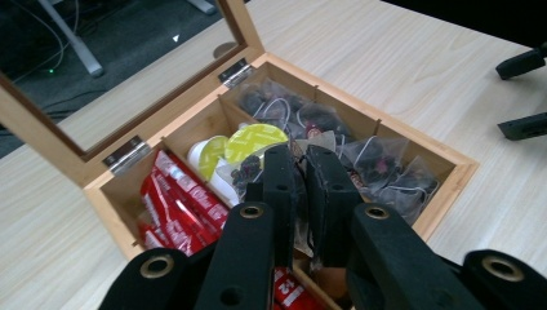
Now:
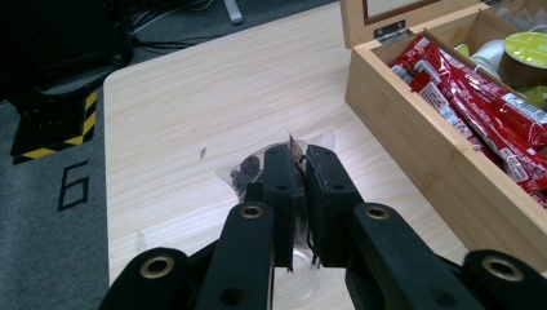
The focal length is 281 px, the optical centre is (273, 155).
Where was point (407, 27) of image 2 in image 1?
[143, 141]
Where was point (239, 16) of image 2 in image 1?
[98, 66]
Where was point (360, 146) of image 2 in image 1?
hidden
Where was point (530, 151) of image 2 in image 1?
hidden
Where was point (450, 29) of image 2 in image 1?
[197, 122]
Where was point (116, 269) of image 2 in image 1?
out of view
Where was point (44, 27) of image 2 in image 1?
out of view
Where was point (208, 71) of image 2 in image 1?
out of view
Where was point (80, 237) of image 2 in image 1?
out of view
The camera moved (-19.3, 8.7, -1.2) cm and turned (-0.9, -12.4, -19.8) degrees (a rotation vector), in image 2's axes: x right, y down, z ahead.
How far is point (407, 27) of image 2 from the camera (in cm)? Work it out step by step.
Same point in image 1: (143, 141)
Lens distortion: small
Without the rotation = (143, 141) rotated by (0.9, 12.4, 19.8) degrees = (222, 107)
Shift in x = 222 - 407 = -185 px
Pixels from centre = 222 - 273 = -51 px
Depth = (focal length * move right - pixels from centre * move ahead) / shift = (281 * (-19.3) - (-51) * (-1.2)) / (-185) = (-5423.3 - 61.2) / (-185) = -5484.5 / (-185) = 29.6 cm
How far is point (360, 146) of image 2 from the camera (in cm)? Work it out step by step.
Same point in image 1: hidden, so can't triangulate
Estimated depth ~ 30.2 cm
